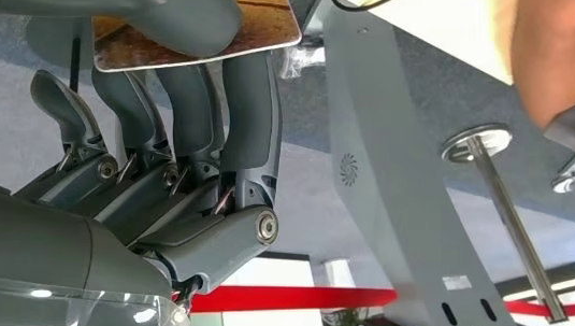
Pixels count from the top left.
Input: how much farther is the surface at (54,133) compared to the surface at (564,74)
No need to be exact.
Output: 1.32 m
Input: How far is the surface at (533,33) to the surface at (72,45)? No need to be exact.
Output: 1.30 m
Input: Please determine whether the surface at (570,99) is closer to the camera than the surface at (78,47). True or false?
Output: true
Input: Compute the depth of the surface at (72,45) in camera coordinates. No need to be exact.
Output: 1.35 m
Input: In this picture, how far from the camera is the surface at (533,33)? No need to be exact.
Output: 0.43 m
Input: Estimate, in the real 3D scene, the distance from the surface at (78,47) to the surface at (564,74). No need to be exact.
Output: 1.31 m
